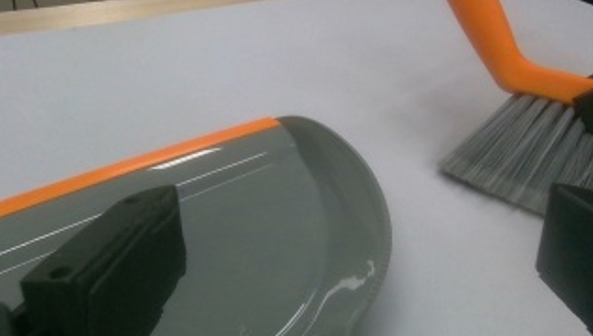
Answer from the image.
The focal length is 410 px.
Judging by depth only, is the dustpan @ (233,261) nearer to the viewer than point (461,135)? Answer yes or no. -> yes
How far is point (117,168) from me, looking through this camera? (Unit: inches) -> approximately 8.6 in
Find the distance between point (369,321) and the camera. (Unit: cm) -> approximately 16.8 cm
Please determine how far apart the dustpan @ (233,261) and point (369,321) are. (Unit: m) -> approximately 0.064 m
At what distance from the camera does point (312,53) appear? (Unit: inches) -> approximately 13.4 in
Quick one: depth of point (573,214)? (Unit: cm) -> approximately 7.8 cm
